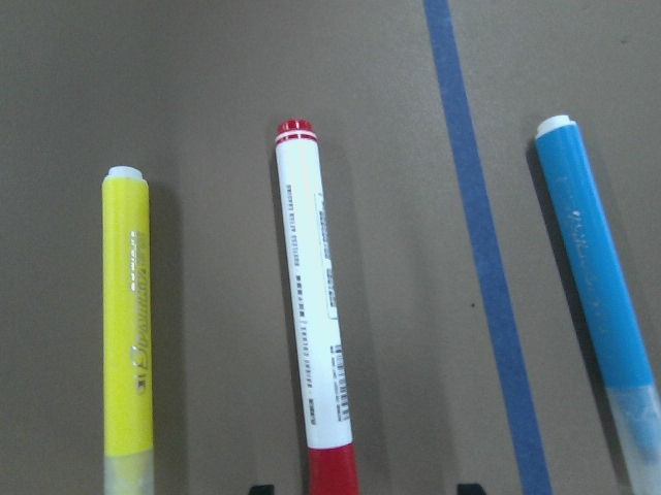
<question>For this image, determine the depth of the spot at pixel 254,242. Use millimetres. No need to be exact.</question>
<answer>Approximately 180 mm.</answer>
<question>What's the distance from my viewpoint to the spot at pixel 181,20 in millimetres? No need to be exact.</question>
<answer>Approximately 197 mm.</answer>
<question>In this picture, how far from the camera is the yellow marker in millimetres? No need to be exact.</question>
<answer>Approximately 162 mm.</answer>
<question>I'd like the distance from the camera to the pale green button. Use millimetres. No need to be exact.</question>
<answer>Can't see any pale green button.</answer>
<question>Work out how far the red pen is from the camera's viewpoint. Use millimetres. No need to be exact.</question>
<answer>Approximately 161 mm.</answer>
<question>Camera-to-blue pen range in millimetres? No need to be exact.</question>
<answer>Approximately 162 mm.</answer>
